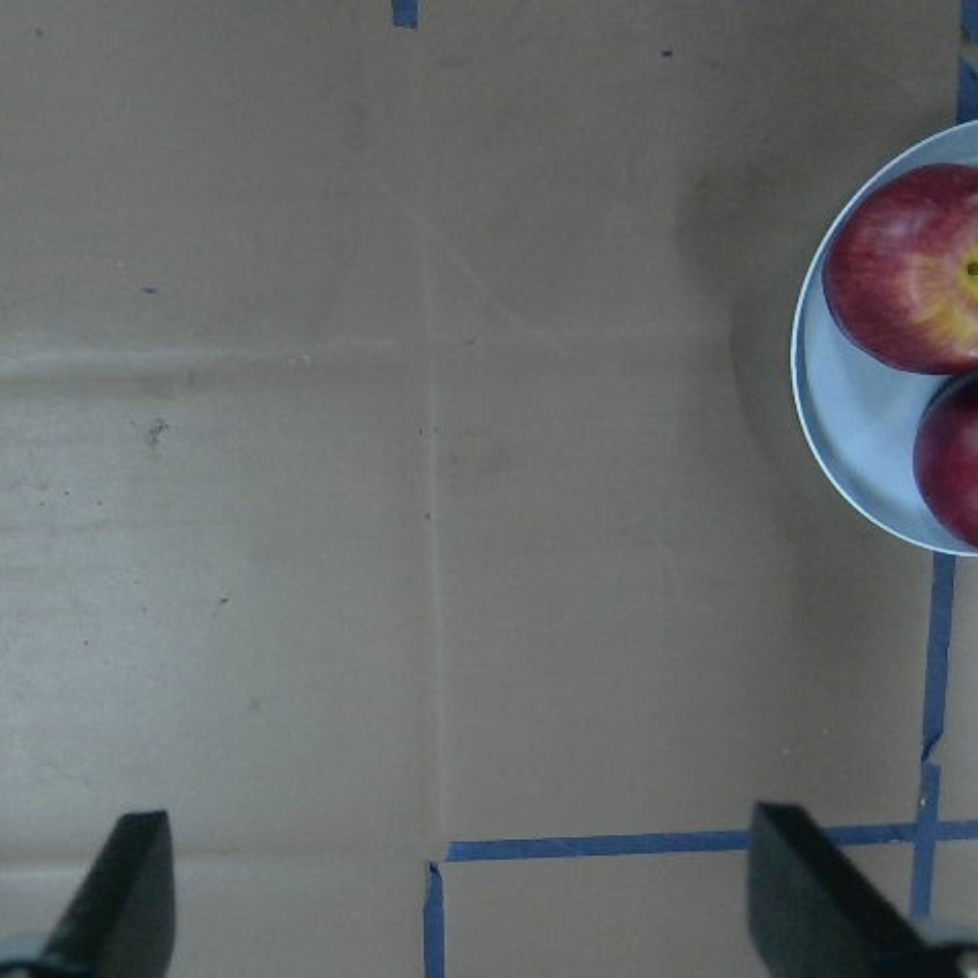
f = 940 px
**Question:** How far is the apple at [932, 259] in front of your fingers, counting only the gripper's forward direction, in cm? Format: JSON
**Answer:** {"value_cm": 19.1}

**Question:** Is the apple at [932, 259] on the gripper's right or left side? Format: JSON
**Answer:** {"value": "right"}

